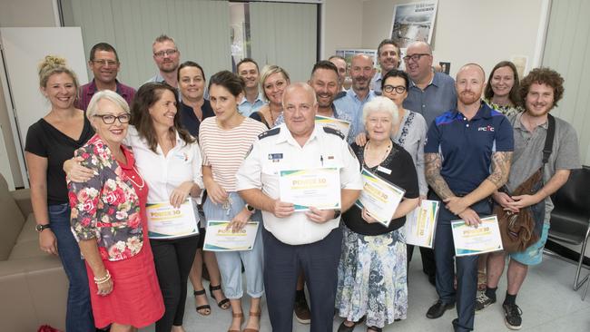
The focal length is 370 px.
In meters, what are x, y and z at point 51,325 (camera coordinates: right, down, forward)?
(-1.55, 1.01, 2.33)

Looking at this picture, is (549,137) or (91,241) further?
(549,137)

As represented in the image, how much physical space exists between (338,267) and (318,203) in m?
0.58

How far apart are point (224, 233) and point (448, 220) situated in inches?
57.2

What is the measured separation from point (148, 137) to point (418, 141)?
1651 mm

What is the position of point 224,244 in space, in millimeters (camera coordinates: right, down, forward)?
(-441, 492, 2301)

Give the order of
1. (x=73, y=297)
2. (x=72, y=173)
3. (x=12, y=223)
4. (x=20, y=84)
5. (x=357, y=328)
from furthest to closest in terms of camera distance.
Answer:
(x=20, y=84)
(x=12, y=223)
(x=357, y=328)
(x=73, y=297)
(x=72, y=173)

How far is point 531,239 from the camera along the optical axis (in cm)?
245

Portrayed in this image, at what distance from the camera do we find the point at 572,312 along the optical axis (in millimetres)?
2785

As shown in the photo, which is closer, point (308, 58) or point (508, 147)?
point (508, 147)

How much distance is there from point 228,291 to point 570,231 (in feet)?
9.57

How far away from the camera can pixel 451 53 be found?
16.2 ft

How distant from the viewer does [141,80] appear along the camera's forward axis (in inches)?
229

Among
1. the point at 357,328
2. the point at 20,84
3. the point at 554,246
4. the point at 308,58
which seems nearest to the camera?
the point at 357,328

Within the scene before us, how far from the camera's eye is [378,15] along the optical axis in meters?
6.49

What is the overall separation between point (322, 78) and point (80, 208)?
162 cm

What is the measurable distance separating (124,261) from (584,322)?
10.3 feet

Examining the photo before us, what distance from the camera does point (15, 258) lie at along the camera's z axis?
9.10ft

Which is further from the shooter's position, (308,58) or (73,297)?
(308,58)

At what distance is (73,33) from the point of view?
187 inches

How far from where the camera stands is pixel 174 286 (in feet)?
6.95

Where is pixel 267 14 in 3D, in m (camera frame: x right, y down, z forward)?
(-0.49, -2.65, 6.45)

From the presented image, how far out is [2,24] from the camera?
4875 mm
